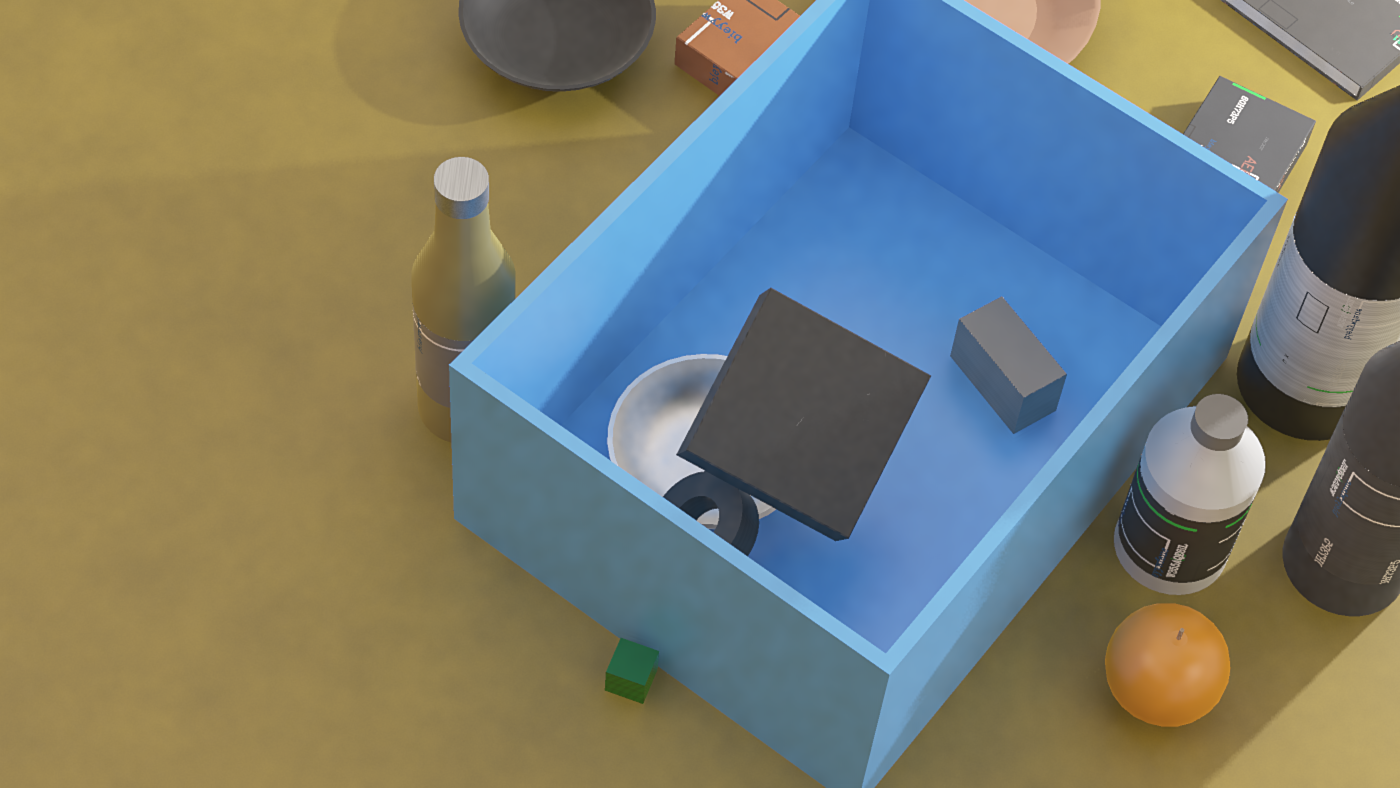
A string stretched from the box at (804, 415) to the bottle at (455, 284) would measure 0.2 m.
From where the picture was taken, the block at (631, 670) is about 1.7 m away.
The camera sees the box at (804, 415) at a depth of 1.6 m.
